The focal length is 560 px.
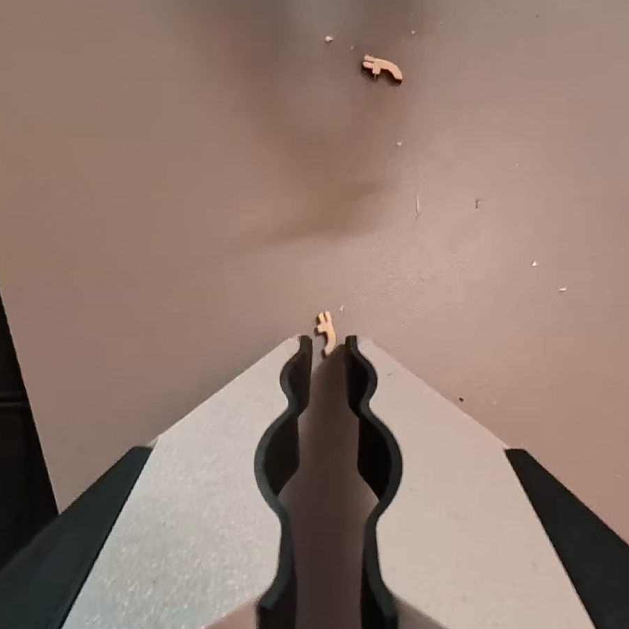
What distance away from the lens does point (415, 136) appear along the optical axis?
171 mm

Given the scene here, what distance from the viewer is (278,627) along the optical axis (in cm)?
6.9

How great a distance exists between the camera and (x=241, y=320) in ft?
0.515

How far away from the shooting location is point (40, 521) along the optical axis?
19.3cm

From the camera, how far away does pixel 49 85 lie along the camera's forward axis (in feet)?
0.541

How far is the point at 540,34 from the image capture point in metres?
0.179

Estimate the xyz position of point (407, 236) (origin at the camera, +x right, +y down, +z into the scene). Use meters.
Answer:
(0.027, -0.020, 0.165)

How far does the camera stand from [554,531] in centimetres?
7.4

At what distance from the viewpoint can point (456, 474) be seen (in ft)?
0.280

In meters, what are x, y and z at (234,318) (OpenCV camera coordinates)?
(-0.022, 0.003, 0.157)

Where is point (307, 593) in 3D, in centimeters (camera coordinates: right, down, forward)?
(-0.2, 7.8, 14.4)

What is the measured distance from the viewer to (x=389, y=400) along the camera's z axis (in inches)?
4.10
